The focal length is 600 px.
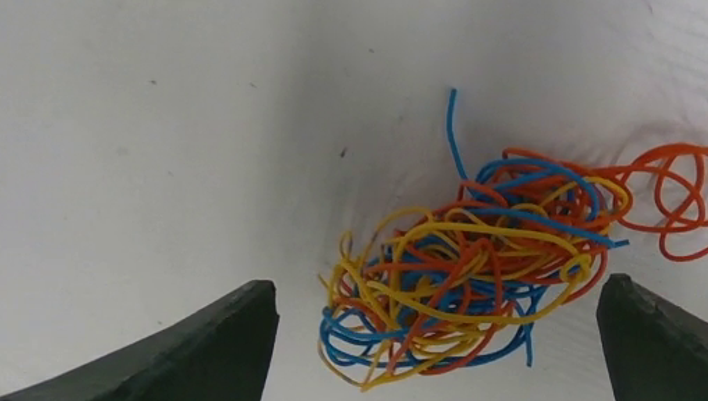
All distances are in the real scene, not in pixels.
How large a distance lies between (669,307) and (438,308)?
0.282 feet

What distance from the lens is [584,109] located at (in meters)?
0.184

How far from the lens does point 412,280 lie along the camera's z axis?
192 millimetres

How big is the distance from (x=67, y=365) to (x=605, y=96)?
263 mm

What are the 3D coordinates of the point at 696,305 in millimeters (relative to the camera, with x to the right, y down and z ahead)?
(122, 38, 198)

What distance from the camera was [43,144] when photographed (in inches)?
9.85

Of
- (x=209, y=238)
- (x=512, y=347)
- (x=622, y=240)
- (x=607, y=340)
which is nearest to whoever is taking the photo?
(x=607, y=340)

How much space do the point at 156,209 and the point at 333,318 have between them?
0.277 ft

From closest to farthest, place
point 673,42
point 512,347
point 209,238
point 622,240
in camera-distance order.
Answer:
point 673,42 < point 622,240 < point 512,347 < point 209,238

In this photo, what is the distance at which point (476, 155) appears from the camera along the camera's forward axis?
0.201 meters

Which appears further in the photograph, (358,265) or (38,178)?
(38,178)

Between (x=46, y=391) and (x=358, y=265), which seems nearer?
(x=46, y=391)

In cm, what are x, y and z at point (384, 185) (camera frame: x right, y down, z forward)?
(1.2, -0.5, 21.5)

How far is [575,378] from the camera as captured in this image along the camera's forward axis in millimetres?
224

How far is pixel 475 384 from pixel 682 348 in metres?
0.156

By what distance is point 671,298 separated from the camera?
0.656 feet

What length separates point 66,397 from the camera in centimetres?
8.3

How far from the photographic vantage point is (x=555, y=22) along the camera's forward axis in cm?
17.8

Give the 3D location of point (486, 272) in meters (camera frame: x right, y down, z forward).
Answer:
(0.042, 0.023, 0.186)

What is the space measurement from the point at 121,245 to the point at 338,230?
0.094 meters

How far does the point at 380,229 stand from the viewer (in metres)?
0.222

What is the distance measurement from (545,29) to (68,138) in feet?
0.594

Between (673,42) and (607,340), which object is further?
(673,42)
